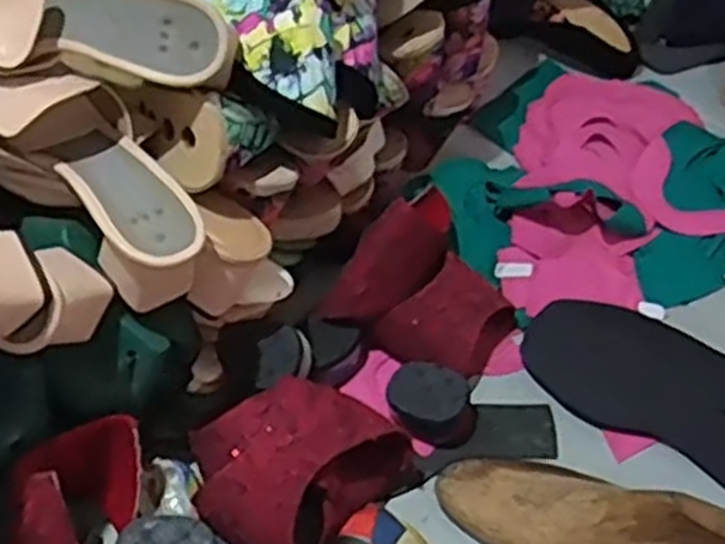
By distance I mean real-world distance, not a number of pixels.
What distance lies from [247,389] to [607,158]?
446 mm

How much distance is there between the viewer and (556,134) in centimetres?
93.5

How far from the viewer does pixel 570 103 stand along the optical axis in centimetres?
94.3

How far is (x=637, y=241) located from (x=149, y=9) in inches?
18.33

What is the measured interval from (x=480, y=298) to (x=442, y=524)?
0.595 ft

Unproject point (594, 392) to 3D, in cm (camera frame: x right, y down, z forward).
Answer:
(18.2, 9.4, 70.7)

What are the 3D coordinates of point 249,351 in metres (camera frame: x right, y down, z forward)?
(-0.081, 0.058, 0.660)

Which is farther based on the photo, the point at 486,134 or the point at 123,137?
the point at 486,134

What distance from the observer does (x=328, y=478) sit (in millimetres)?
591

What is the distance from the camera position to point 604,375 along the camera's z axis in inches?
28.08

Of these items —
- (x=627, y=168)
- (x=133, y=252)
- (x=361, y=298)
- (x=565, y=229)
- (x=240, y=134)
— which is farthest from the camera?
(x=627, y=168)

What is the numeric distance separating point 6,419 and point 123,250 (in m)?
0.125

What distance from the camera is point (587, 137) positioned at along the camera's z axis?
0.888 m

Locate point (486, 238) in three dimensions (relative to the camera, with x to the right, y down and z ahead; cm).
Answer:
(10.8, -2.9, 79.2)

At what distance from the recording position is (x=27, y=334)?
0.532m

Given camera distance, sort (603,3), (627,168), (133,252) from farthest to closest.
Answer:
(603,3) > (627,168) > (133,252)

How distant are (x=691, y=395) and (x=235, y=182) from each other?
387 millimetres

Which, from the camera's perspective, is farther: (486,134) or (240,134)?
(486,134)

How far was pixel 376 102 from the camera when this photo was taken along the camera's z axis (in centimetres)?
69.9

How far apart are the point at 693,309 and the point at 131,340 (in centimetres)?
46.9

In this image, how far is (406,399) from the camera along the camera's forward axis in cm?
67.4

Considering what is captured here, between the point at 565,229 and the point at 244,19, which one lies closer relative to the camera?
the point at 244,19

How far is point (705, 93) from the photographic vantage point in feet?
3.160
